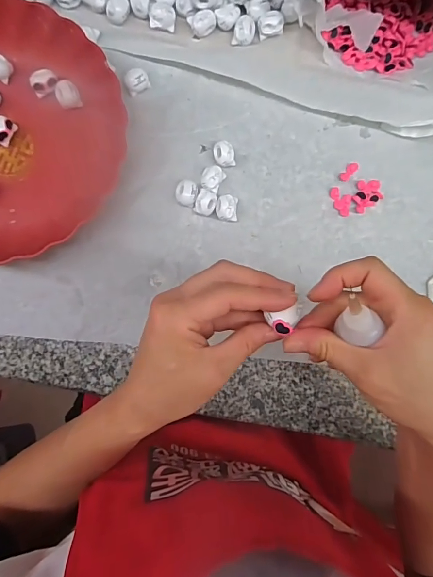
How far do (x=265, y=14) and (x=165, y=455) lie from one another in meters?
0.427

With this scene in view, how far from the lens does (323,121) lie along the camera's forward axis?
0.415 m

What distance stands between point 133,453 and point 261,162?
0.307m

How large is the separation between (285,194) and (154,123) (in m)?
0.154

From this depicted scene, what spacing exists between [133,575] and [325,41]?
46.8 centimetres

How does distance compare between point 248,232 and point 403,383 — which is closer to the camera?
point 403,383

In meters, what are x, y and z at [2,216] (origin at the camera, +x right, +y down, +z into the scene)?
(-0.216, -0.073, 0.392)

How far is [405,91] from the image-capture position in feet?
1.291

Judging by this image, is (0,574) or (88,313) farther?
(88,313)

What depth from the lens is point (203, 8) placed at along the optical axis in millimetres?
378

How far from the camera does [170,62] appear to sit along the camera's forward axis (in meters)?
0.405

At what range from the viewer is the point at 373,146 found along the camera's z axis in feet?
1.361

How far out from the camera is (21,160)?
395 mm

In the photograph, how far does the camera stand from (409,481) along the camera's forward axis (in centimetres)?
28.8

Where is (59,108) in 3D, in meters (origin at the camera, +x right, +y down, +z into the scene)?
(-0.161, -0.185, 0.397)

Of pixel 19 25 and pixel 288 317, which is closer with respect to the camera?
pixel 288 317

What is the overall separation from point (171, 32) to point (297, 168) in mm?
190

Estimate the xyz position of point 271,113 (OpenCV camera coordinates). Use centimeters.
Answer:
(5.9, -18.8, 41.6)

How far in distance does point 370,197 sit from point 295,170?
0.083 meters

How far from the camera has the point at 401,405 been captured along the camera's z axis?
0.732 ft

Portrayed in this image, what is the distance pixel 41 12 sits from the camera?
36.3 centimetres
